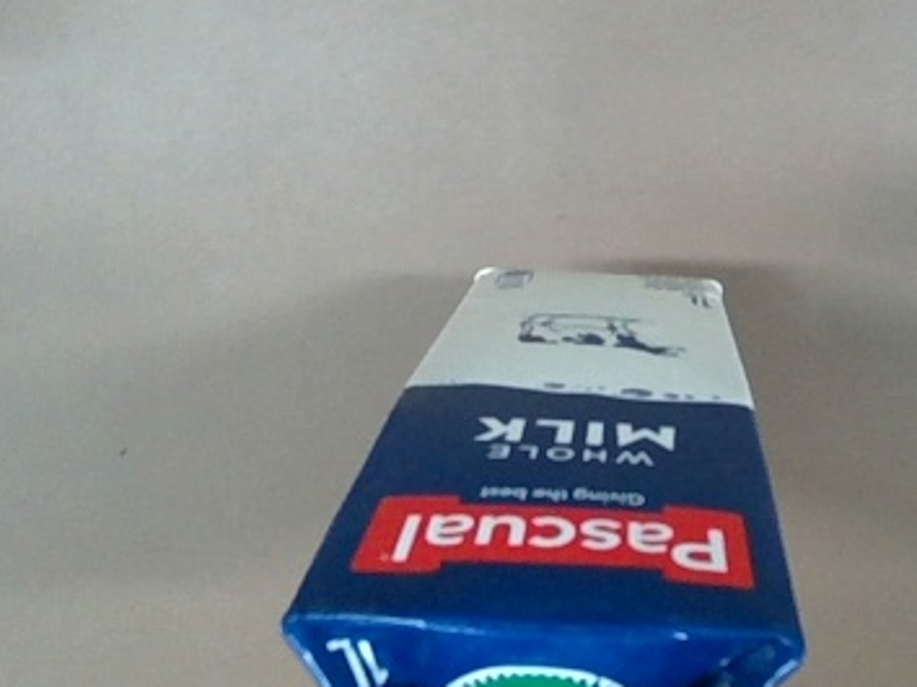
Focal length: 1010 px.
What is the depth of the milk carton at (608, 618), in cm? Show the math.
Physical size ≈ 6.5 cm
Endpoints: (318, 674), (788, 584)
Size in the image = √((788 − 318)² + (674 − 584)²) = 479 px
Depth = focal length × physical size ÷ size in the image = 1010 × 6.5 ÷ 479 = 13.7 cm
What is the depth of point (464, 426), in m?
0.187
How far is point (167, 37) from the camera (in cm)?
37.8
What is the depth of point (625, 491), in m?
0.164
